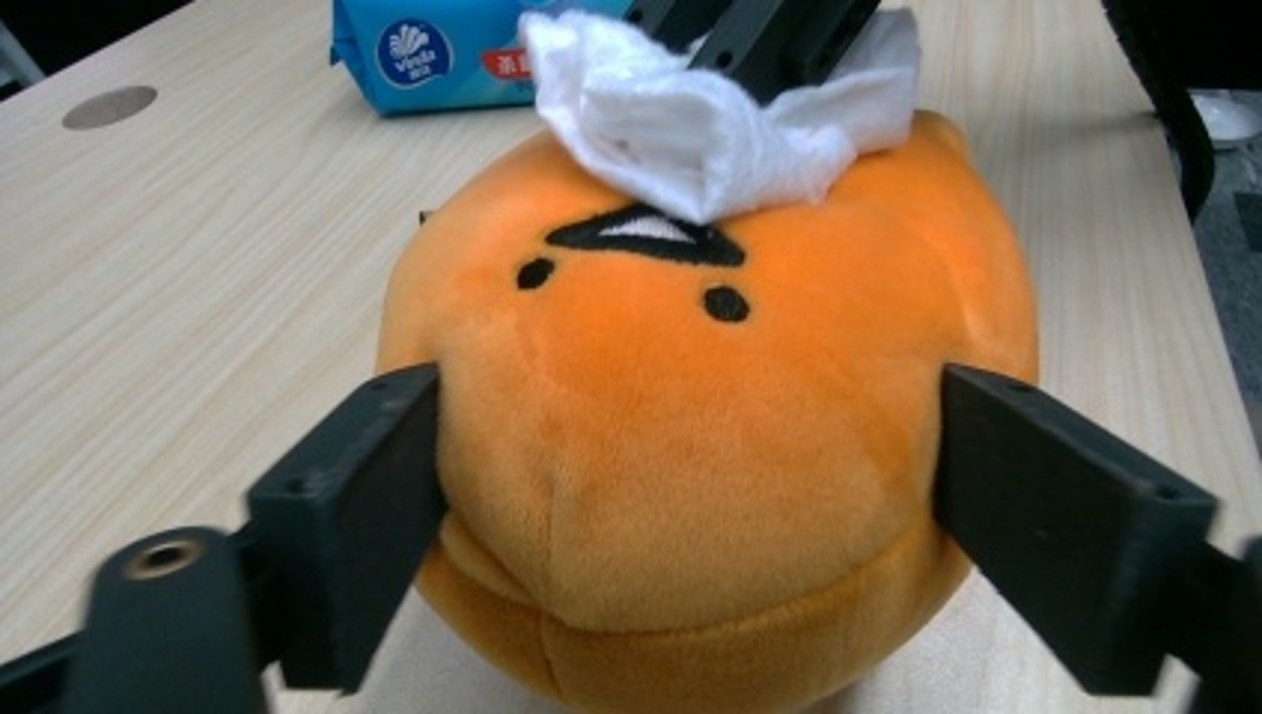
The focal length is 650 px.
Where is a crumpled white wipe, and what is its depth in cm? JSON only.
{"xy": [700, 120], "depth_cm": 9.5}
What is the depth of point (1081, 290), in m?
0.201
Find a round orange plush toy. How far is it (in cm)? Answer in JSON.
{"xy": [700, 447], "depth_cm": 7.2}
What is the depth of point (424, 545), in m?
0.081
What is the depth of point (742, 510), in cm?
7.1
